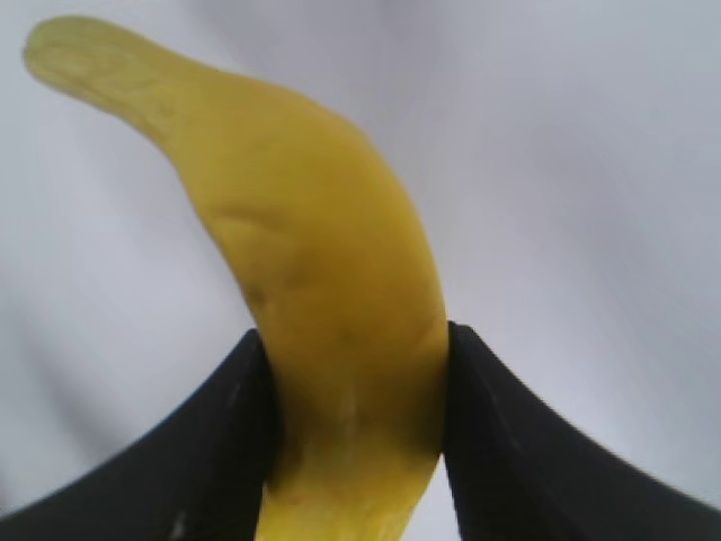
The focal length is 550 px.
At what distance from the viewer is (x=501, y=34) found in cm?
16.6

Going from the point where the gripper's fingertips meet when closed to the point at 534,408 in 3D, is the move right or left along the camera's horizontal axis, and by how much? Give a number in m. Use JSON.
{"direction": "right", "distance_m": 0.028}

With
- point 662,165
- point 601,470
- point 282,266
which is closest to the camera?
point 601,470

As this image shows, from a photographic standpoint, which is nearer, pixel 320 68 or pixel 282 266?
pixel 282 266

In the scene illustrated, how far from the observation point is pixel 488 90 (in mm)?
170

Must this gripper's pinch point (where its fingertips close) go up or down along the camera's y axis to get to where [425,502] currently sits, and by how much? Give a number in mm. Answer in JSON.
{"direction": "down", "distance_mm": 64}

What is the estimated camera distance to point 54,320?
0.672 ft

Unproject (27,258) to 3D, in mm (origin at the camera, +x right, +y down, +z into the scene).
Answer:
(-122, 3, 202)

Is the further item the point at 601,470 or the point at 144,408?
the point at 144,408

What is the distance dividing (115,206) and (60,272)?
33 millimetres

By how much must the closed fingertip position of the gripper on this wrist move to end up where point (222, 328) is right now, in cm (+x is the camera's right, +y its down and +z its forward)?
(-4.9, 0.2, 7.5)

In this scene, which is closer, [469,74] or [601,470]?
[601,470]

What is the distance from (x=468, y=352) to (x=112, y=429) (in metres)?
0.16

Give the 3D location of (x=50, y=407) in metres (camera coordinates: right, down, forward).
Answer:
(-0.119, 0.060, 0.211)

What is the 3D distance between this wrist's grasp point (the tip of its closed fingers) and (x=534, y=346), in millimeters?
84

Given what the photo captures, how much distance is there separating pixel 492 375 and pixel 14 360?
0.19 meters

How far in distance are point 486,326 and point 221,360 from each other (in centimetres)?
9.4

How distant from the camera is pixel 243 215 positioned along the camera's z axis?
91mm

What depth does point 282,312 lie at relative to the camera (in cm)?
9.2

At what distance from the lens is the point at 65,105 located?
7.52 inches

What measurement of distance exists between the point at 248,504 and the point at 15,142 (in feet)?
0.55

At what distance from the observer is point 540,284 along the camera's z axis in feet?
0.59

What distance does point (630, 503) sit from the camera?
0.06 m

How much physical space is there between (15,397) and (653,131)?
24.2 centimetres

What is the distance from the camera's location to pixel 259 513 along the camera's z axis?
0.338ft

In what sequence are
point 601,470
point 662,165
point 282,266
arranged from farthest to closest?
point 662,165, point 282,266, point 601,470

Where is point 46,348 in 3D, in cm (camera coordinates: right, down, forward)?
(-11.7, 3.7, 20.7)
